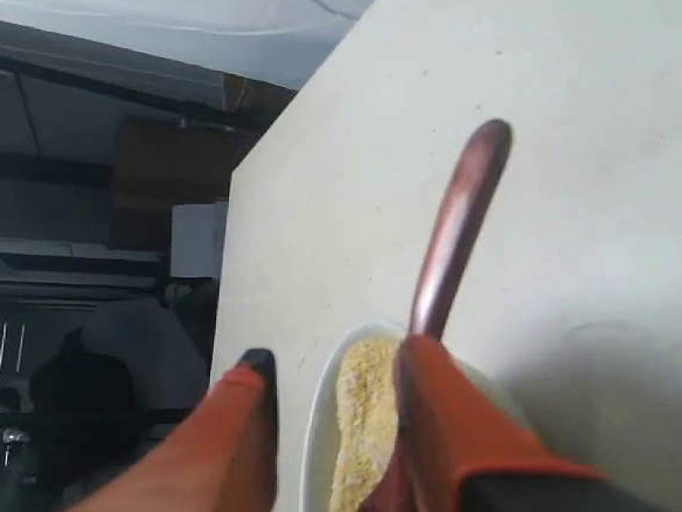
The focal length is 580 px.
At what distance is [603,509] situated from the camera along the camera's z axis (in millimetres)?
65

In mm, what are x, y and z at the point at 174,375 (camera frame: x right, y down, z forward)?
(-510, 364, 1785)

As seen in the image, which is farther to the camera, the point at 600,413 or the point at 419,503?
the point at 600,413

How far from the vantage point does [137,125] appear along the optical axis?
67.41 inches

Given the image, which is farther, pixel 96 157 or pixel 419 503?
pixel 96 157

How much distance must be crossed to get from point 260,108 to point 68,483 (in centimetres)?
140.3

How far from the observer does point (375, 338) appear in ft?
0.69

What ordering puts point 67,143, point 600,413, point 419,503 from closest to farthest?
point 419,503 → point 600,413 → point 67,143

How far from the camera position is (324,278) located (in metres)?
0.42

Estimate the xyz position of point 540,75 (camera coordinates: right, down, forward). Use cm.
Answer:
(7.6, -6.9, 22.0)

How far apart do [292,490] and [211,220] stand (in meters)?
1.18

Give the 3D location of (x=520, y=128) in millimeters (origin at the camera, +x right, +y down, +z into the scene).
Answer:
(71, -50, 227)

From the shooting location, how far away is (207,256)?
4.998 ft

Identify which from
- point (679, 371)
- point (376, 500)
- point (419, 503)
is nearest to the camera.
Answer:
point (419, 503)

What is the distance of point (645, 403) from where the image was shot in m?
0.16

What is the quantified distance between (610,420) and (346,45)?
0.34 meters

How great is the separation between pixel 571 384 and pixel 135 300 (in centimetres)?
184.0

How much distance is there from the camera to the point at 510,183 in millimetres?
230

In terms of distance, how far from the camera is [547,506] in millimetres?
65

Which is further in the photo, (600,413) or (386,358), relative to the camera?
(386,358)

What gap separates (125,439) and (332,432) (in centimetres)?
170.8

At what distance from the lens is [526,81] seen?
0.23 metres

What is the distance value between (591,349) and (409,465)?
9.2cm
